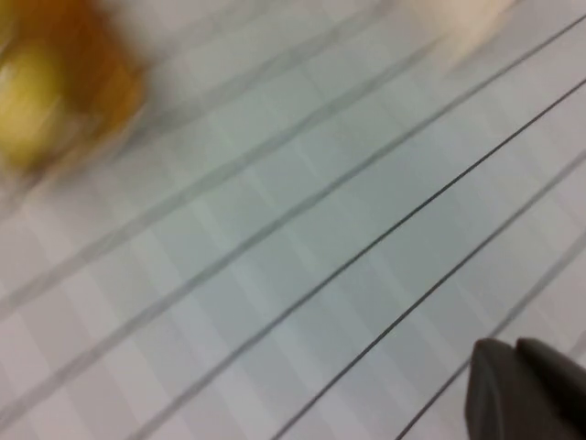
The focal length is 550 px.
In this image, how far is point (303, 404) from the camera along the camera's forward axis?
0.328 meters

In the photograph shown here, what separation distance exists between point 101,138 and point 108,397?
0.152m

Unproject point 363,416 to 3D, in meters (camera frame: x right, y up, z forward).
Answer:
(0.043, -0.111, 0.335)

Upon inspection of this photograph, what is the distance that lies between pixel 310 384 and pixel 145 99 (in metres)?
0.214

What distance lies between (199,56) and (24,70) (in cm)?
12.8

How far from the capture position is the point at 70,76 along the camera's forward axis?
32.0 centimetres

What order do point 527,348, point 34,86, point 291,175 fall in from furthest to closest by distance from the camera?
point 291,175
point 34,86
point 527,348

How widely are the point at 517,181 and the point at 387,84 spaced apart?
12.7 cm

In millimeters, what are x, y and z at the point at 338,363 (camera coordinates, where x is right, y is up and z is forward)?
(29, -81, 344)

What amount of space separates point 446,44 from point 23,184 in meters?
0.343

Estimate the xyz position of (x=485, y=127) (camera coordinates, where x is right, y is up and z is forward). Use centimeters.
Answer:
(15.6, 8.3, 44.8)

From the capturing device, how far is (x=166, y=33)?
0.399 metres

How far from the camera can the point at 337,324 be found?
0.354m

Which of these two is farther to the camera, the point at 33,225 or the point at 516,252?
the point at 516,252

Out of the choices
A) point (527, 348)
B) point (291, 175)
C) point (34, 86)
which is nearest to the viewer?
point (527, 348)

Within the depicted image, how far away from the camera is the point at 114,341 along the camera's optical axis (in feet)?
1.032

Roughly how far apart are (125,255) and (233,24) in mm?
198

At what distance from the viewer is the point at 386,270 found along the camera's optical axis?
1.239 ft

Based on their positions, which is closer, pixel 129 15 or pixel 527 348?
pixel 527 348

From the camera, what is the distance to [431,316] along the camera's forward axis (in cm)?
37.4

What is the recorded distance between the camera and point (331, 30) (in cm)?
44.4

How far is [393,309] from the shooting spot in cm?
36.8
